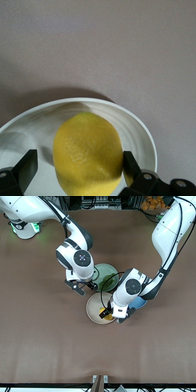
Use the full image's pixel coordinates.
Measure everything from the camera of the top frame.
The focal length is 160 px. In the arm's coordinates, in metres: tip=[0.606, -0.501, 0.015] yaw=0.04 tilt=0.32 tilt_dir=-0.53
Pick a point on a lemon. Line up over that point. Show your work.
Lemon: at (88, 153)
Going straight down, the gripper lands at: (80, 159)
Gap right in the image ≈ 0.000 m
Gap up in the image ≈ 0.030 m
Image right, in the arm's axes = (cos(yaw), sin(yaw)) = (cos(0.04), sin(0.04)) = (0.999, 0.040)
Image up, in the arm's axes = (-sin(yaw), cos(yaw)) = (-0.040, 0.999)
Move = gap right × image right + gap up × image up = 0.000 × (0.999, 0.040) + 0.030 × (-0.040, 0.999) = (-0.001, 0.030) m
New position = tip + move = (0.606, -0.501) + (-0.001, 0.030) = (0.605, -0.471) m
Distance to move = √((-0.001)² + 0.030²) = 0.030 m
Already lined up (within 0.02 m)? 0.030 ≥ 0.02, so no
